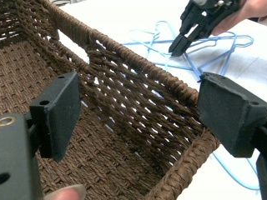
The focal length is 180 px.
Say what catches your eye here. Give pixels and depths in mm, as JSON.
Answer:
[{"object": "basket", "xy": [151, 78], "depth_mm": 149}]

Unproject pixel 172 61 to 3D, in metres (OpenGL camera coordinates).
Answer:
(0.075, 0.075, -0.355)

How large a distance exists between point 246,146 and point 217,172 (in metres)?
0.16

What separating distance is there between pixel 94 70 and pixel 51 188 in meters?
0.13

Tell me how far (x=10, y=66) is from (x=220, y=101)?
32.0cm

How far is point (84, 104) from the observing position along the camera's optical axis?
253 millimetres

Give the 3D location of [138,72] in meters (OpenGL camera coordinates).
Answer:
(0.004, 0.024, -0.157)

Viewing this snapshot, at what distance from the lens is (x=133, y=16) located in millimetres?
470

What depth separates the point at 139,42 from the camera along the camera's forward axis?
1.272ft

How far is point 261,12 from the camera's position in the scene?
0.962 feet

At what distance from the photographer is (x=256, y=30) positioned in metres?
0.49

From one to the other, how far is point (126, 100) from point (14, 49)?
0.863 feet

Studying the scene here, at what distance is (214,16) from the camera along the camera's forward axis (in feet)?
0.99

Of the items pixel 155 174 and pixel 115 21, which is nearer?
pixel 155 174

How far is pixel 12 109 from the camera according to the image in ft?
0.77

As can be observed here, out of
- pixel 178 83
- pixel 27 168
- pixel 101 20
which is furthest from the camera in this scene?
pixel 101 20

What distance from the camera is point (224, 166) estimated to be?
0.718 feet

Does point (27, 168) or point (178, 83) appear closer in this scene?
point (27, 168)
